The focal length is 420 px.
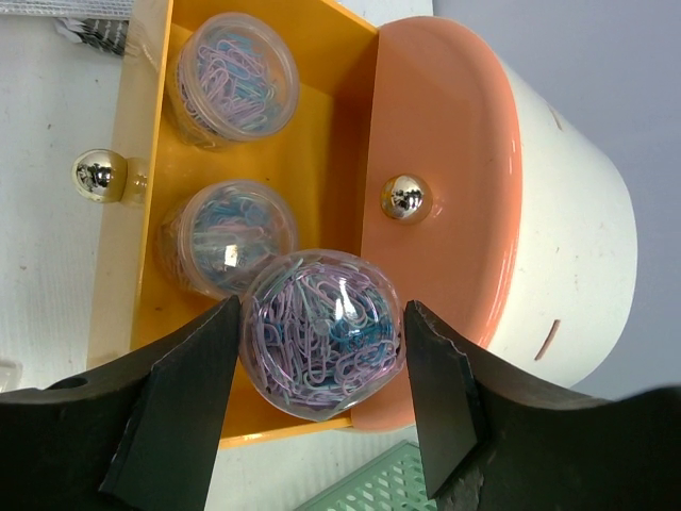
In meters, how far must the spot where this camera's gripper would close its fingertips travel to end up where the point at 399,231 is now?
0.06

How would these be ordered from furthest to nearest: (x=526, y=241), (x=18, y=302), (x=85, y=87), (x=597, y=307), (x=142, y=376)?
(x=85, y=87)
(x=18, y=302)
(x=597, y=307)
(x=526, y=241)
(x=142, y=376)

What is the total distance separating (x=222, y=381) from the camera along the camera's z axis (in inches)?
3.25

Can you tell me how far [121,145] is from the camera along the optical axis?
0.624 ft

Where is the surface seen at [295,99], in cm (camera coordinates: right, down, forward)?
(-2.4, -8.6, 22.1)

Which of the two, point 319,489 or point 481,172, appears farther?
point 319,489

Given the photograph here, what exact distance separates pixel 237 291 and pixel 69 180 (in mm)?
172

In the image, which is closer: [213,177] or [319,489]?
[213,177]

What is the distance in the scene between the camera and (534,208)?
168 millimetres

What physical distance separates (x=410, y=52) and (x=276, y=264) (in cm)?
13.4

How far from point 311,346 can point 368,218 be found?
8.8 centimetres

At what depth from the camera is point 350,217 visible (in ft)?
1.00

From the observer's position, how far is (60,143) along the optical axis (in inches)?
10.88

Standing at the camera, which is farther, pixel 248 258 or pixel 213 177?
pixel 213 177

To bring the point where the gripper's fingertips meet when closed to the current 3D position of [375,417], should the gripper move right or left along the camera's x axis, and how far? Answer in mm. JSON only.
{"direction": "right", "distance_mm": 22}

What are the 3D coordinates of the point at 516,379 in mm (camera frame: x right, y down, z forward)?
(32, 21, 75)

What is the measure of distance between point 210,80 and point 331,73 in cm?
10.2

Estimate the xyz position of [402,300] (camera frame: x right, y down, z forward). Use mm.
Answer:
(27, 17, 183)

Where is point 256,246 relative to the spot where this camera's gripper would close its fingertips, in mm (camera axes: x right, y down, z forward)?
(-35, -24, 57)

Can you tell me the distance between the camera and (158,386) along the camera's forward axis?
0.07m

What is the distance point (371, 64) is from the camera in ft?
0.85

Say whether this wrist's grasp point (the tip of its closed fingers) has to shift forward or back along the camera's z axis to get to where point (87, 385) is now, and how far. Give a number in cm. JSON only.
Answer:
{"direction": "back", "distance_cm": 8.2}

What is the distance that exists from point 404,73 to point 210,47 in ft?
0.31

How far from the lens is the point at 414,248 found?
7.20 inches

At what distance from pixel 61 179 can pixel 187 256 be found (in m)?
0.16

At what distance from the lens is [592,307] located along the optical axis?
0.724 ft

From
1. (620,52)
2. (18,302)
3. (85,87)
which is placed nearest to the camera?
(18,302)
